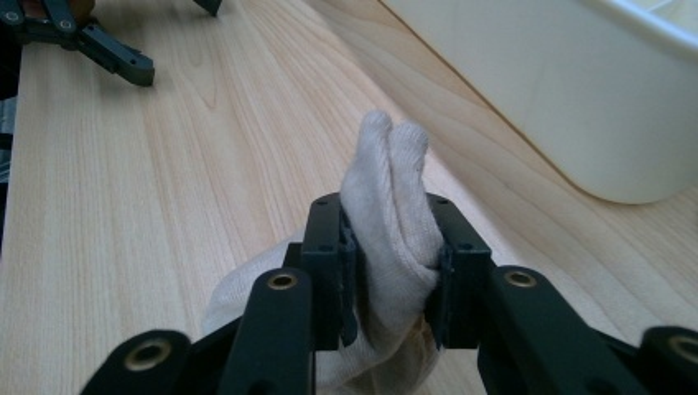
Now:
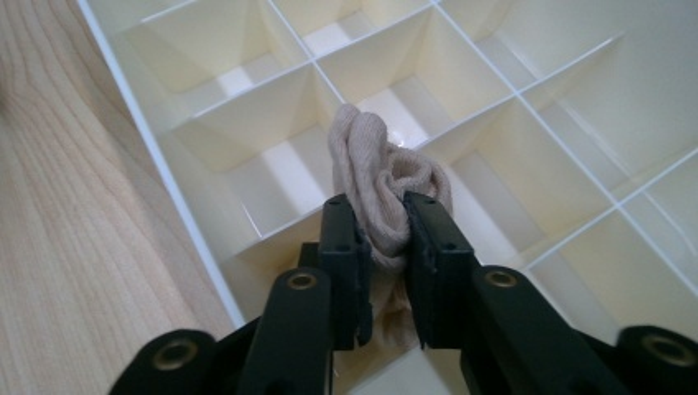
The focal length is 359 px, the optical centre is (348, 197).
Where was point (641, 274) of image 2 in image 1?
out of view
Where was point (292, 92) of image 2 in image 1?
out of view
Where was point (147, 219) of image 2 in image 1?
[351, 52]
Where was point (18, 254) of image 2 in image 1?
[259, 74]
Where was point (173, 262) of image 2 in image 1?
[374, 73]
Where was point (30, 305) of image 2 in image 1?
[269, 99]
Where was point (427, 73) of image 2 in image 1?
out of view
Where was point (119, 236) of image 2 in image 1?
[330, 61]
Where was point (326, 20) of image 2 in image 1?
out of view
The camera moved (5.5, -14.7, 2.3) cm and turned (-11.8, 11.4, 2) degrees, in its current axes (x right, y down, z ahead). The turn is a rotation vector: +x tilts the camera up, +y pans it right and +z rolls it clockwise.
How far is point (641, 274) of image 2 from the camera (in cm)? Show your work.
Match in image 1: out of view, so can't triangulate
Depth ≈ 13.5 cm
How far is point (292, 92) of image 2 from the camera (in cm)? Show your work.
Match in image 1: out of view, so can't triangulate
Depth ≈ 15.9 cm
